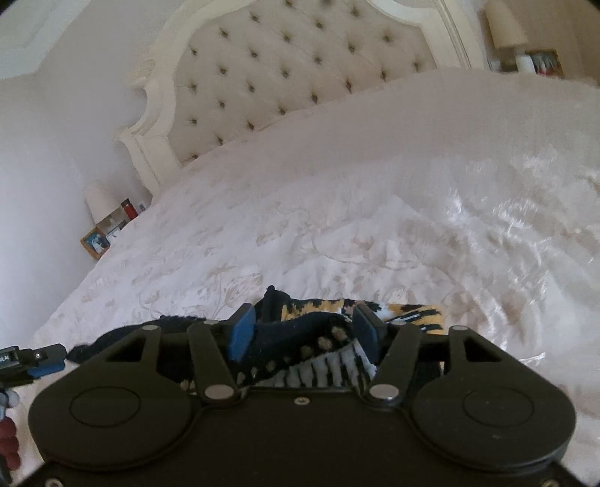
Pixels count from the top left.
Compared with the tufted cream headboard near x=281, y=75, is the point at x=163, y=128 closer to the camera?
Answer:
No
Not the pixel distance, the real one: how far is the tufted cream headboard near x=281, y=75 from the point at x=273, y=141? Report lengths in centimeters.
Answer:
40.5
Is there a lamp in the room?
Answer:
Yes, there is.
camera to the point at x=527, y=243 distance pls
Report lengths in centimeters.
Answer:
18.2
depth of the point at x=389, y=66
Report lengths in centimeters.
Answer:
92.5
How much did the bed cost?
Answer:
Can't tell from the photo.
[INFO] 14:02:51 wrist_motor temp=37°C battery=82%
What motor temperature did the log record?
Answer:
37°C
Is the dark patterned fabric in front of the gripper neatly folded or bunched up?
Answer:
It is bunched up in a loose heap.
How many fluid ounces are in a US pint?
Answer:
There are 16 US fluid ounces in a US pint.
